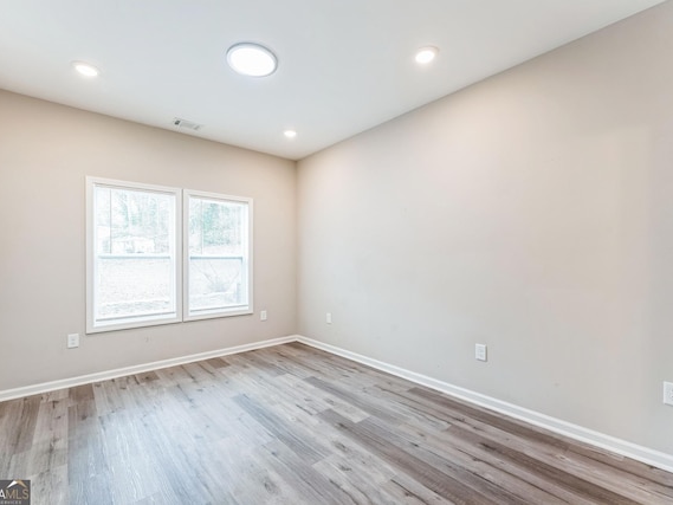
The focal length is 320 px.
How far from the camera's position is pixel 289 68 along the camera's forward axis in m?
2.51

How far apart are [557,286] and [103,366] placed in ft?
13.4

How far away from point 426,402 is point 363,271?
155cm

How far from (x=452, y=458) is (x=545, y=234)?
5.36ft

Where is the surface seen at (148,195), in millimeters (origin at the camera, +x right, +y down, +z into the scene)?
(-2100, -632, 3599)

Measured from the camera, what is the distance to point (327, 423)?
238 cm

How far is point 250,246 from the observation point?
4.33 metres

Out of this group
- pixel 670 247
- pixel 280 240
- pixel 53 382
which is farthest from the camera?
pixel 280 240

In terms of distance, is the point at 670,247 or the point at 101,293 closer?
the point at 670,247

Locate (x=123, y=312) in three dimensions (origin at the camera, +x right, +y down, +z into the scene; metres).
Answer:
(-2.28, 0.65, 3.46)

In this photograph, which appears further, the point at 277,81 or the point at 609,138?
the point at 277,81

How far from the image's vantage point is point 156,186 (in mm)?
3573

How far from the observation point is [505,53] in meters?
2.36

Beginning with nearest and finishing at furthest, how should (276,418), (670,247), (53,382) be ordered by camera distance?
(670,247) → (276,418) → (53,382)

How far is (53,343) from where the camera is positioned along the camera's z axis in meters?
2.98

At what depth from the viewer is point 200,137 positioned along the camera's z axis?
12.8 ft

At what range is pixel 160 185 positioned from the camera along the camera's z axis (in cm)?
360

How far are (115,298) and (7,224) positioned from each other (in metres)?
1.09

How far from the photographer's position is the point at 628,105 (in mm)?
2016

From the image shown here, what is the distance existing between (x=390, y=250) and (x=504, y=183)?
1.27 m

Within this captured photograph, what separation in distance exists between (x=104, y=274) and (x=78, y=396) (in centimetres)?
117

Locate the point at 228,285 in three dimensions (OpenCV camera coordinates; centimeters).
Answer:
(-142, 44, 426)

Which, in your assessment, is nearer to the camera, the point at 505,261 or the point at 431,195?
the point at 505,261
